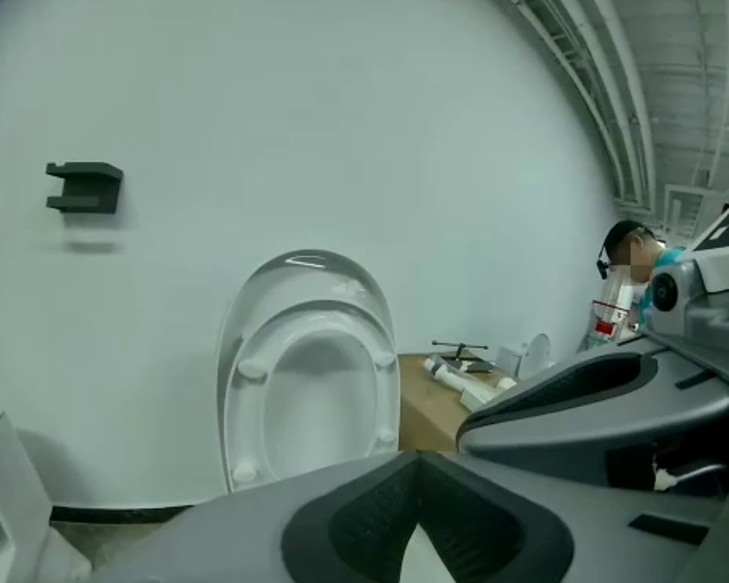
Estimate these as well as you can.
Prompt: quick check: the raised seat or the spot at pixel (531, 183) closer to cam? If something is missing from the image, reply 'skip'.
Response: The raised seat

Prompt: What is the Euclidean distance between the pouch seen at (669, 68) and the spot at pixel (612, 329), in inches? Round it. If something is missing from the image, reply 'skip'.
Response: skip

